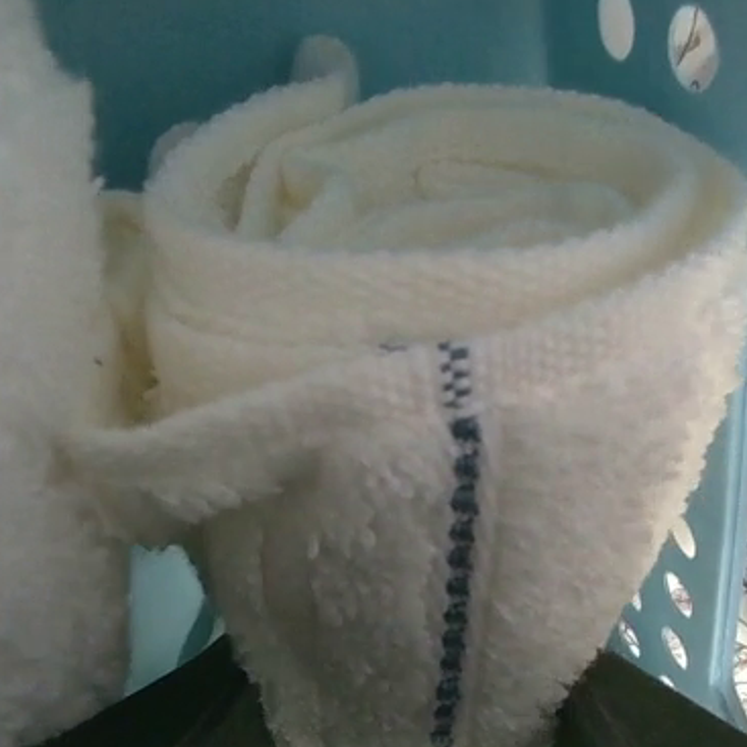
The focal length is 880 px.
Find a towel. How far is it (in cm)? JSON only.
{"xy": [440, 310], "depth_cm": 7.2}
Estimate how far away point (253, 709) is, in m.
0.100
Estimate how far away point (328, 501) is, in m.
0.077
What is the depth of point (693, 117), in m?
0.100
